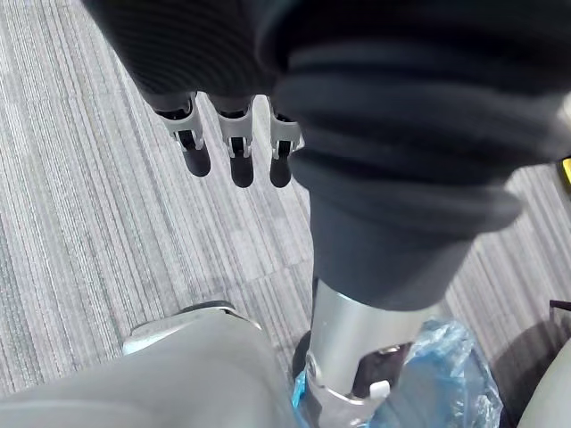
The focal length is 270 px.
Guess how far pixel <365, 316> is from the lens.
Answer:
Around 6.8 cm.
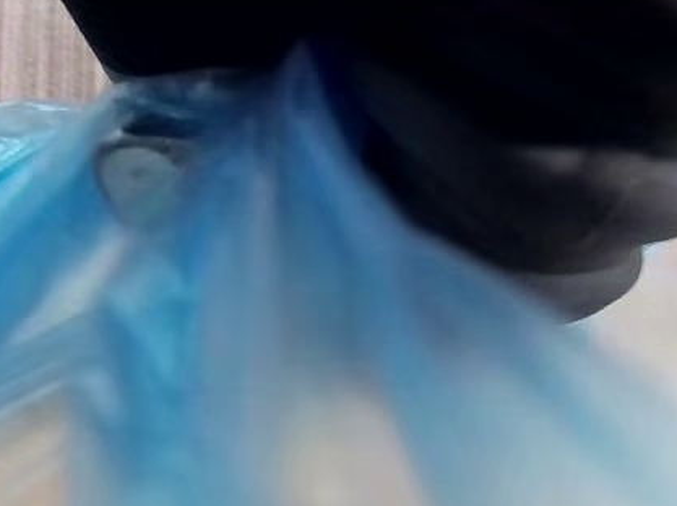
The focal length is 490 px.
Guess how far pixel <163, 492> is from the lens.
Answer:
Around 12.2 cm.
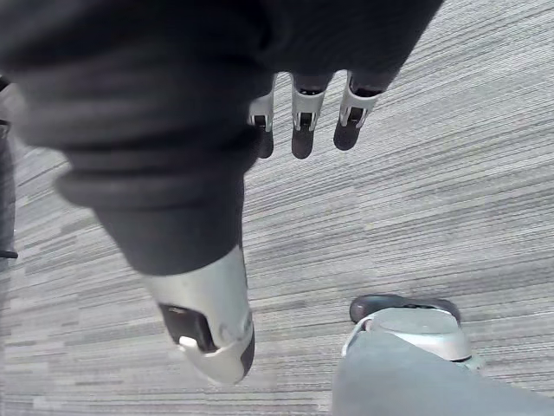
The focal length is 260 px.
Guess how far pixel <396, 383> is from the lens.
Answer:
Around 18.8 cm.
